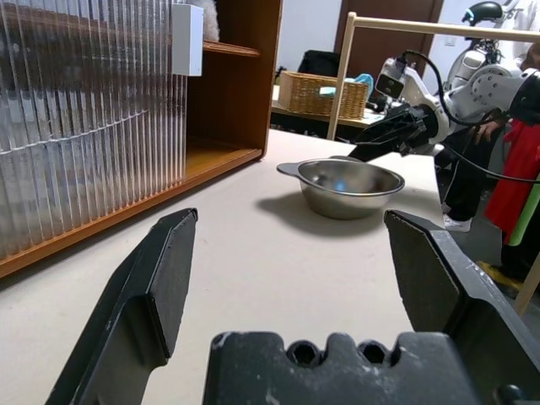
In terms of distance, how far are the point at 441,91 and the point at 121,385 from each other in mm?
517

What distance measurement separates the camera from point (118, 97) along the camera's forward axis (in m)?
0.26

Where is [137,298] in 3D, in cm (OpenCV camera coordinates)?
(-2.7, 1.9, 6.7)

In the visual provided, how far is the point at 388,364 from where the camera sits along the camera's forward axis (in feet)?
0.20

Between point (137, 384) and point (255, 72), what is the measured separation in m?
0.50

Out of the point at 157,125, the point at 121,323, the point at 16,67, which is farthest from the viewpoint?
the point at 157,125

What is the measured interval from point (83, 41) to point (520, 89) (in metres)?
0.48

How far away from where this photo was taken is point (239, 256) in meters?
0.29

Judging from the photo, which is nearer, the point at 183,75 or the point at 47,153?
the point at 47,153

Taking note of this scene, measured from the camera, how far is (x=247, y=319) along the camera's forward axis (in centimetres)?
22.6

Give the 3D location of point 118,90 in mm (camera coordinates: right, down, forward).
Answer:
(-119, -88, 259)

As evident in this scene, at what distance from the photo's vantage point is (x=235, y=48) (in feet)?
1.38

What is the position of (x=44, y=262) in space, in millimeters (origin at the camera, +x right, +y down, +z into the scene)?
(-172, 46, 250)

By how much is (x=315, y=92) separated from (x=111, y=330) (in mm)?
1264

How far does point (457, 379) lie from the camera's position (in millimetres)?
55

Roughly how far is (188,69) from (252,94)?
229mm

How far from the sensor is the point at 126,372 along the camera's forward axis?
67 millimetres

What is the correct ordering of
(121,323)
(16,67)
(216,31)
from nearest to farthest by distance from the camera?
1. (121,323)
2. (16,67)
3. (216,31)

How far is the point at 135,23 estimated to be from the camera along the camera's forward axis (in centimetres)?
25.5

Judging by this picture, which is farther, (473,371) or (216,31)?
(216,31)

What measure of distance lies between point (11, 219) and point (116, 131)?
0.320 feet

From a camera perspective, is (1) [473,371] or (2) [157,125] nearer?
(1) [473,371]

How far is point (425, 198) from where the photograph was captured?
44.5 centimetres
